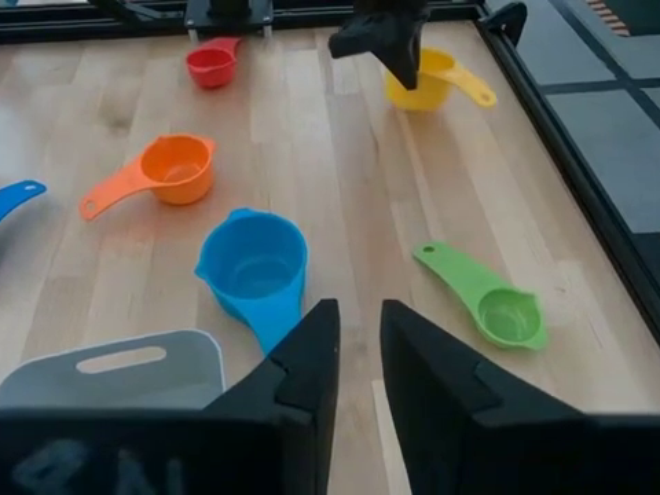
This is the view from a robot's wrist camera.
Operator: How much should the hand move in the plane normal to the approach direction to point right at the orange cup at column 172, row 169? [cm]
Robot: left by 16.7; down by 3.4
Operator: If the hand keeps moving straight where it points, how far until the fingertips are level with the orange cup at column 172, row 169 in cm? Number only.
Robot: 37.3
